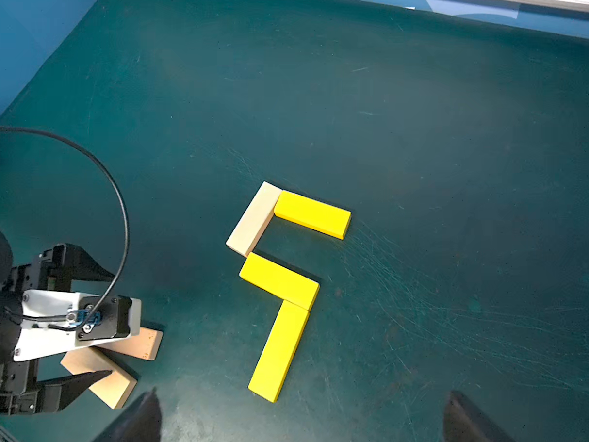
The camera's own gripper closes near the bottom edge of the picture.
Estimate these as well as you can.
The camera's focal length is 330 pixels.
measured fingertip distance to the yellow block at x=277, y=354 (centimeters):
26.1
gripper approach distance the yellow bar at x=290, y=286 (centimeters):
24.4
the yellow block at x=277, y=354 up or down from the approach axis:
down
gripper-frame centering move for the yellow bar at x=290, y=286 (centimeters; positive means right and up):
-0.6, -12.4
